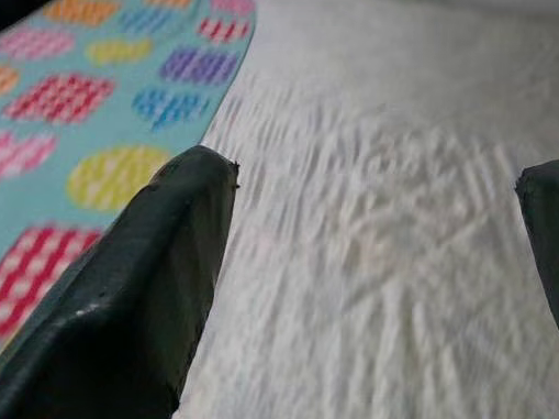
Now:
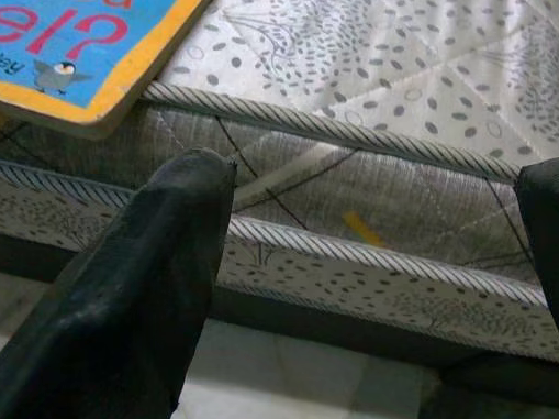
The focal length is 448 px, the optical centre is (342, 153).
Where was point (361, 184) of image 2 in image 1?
out of view
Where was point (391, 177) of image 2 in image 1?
out of view
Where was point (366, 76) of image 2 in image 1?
out of view
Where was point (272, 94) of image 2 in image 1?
out of view
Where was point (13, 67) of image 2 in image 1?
out of view
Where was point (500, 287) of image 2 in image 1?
out of view
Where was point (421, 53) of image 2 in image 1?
out of view
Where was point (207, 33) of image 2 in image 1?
out of view
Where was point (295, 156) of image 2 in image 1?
out of view
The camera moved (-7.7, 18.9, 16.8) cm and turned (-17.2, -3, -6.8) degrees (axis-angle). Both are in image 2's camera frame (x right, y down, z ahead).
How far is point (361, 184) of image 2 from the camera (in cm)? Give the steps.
Same point in image 1: out of view, so can't triangulate
Depth ≈ 23.2 cm
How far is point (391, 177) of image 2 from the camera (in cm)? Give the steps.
Same point in image 1: out of view, so can't triangulate
Depth ≈ 23.0 cm
